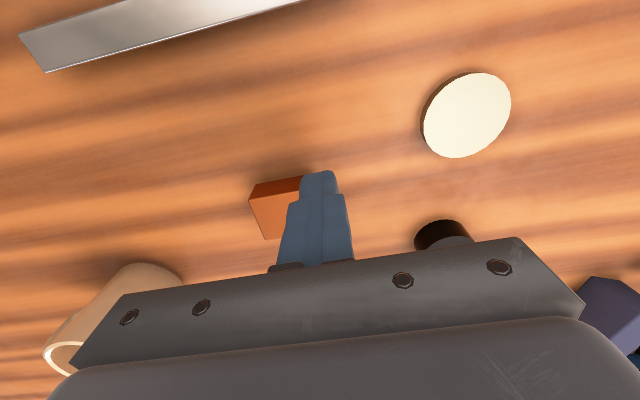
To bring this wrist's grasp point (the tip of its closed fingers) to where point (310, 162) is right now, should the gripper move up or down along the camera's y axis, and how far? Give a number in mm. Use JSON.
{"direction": "up", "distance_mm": 20}

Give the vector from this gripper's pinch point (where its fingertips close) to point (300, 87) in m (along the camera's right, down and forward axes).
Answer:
(-0.013, -0.064, 0.008)

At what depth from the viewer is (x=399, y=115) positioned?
16.9cm

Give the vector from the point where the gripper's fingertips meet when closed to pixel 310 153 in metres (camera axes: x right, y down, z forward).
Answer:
(-0.007, -0.026, 0.032)

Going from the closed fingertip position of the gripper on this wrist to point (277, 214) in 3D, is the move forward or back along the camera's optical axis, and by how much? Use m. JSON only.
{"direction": "forward", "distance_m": 0.031}

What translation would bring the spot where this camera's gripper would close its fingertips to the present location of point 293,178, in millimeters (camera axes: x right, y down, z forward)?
(-21, -8, 38)

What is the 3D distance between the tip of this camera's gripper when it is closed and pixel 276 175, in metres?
0.055

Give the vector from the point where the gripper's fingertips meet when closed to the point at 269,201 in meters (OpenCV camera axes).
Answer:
(-0.036, 0.009, 0.025)

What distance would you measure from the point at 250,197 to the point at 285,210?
27 mm

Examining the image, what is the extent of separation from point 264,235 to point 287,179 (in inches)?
1.86

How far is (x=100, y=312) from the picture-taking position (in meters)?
0.196

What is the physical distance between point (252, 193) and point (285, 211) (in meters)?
0.028

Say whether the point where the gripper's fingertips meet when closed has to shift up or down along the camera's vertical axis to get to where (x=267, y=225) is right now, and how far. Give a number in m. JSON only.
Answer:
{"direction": "down", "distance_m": 0.028}

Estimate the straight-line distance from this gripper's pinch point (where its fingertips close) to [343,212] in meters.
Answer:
0.048

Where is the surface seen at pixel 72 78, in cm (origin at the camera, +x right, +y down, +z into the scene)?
(-15.8, -7.7, 15.9)

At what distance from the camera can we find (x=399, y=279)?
57 mm

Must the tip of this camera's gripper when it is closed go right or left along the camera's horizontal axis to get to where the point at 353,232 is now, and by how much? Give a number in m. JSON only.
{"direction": "right", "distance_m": 0.030}

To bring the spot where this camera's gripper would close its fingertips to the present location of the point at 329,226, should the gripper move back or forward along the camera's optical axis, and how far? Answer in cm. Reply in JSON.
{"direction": "back", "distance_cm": 5.3}

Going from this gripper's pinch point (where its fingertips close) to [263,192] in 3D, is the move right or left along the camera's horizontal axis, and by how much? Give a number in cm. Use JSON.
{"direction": "left", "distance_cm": 4.1}

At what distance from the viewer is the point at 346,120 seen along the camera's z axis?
17.2 cm
